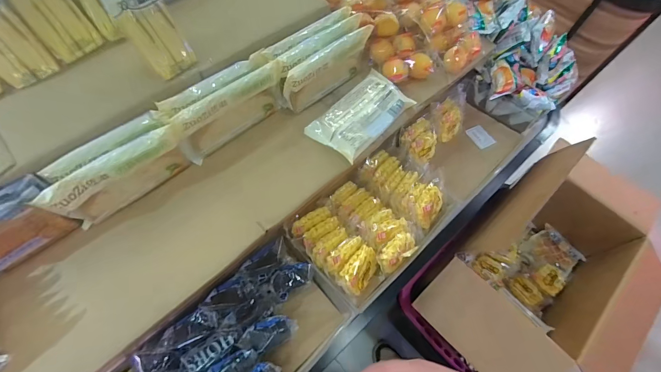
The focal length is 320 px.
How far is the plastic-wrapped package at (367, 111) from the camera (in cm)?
56.5
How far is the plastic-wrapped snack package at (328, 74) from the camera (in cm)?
56.1
